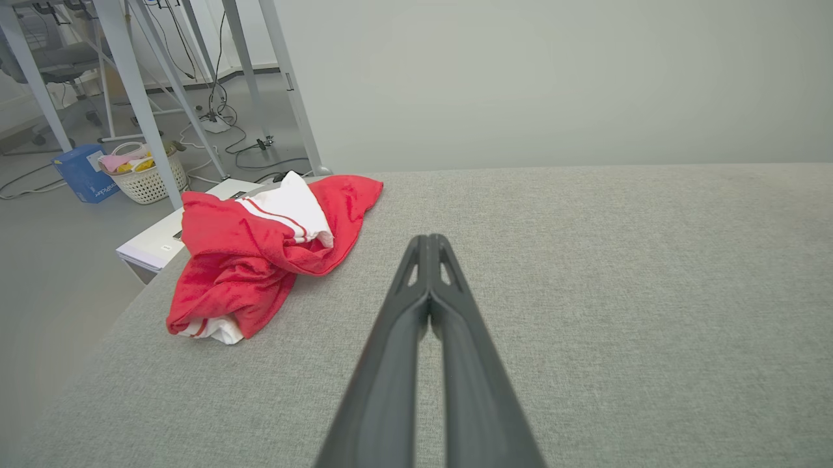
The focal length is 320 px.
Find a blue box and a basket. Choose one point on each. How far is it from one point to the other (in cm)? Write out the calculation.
Blue box: pixel (91, 182), depth ≈ 115.7 cm
Basket: pixel (140, 184), depth ≈ 109.6 cm
Difference across the image ≈ 25.9 cm
Depth difference = 115.7 - 109.6 = 6.1 cm
Distance = √(difference across the image² + depth difference²) = √(25.9² + 6.1²) = 26.6 cm
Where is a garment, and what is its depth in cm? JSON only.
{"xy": [276, 234], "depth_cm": 25.3}
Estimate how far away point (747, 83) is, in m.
0.506
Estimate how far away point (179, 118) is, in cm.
194.2
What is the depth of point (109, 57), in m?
1.655
